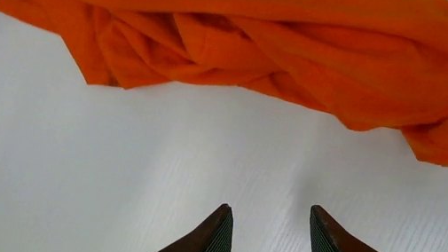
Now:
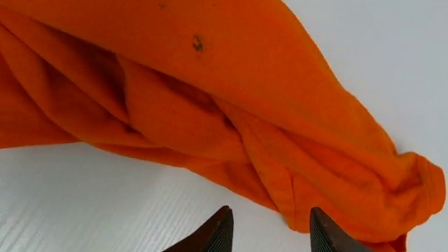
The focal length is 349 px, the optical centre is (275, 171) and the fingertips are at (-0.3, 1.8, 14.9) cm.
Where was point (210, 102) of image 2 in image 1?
[226, 22]
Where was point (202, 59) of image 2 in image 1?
out of view
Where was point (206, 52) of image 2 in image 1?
out of view
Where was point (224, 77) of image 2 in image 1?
out of view
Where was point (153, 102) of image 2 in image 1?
[195, 36]
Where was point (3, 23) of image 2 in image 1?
[121, 18]
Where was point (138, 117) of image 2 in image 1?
[191, 51]
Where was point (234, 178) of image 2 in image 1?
[280, 86]
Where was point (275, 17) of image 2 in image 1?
out of view
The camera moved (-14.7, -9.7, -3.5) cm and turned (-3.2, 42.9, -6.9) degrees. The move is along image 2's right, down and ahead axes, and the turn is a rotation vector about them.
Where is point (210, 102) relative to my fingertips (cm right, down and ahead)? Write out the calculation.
In image 1: (226, 22)
Lens distortion: small
Corrected for the turn = (226, 22) rotated by (3.2, -42.9, 6.9) degrees = (-124, -121)
Disparity in x = -124 - 210 = -334 px
Pixels from centre = -124 - 275 = -399 px
Depth = (focal length × move right - pixels from centre × move ahead) / disparity = (349 × (-14.7) - (-399) × (-3.5)) / (-334) = (-5130.3 - 1396.5) / (-334) = -6526.8 / (-334) = 19.5 cm
Right of the camera = (x - centre x) × depth / focal length = (210 - 275) × 19.5 / 349 = -3.6 cm
Down from the camera = (y - centre y) × depth / focal length = (102 - 171) × 19.5 / 349 = -3.9 cm
From the fingertips = (right, down, depth) - fingertips = (-3.6, -3.9, 19.5) - (-0.3, 1.8, 14.9) = (-3.3, -5.7, 4.6) cm
Between the fingers? no
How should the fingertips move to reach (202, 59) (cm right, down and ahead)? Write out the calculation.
In image 1: out of view, so can't triangulate
Depth ≈ 18.5 cm
Right of the camera = (x - centre x) × depth / focal length = (202 - 275) × 18.5 / 349 = -3.9 cm
Down from the camera = (y - centre y) × depth / focal length = (59 - 171) × 18.5 / 349 = -5.9 cm
From the fingertips = (right, down, depth) - fingertips = (-3.9, -5.9, 18.5) - (-0.3, 1.8, 14.9) = (-3.6, -7.7, 3.6) cm
Between the fingers? no
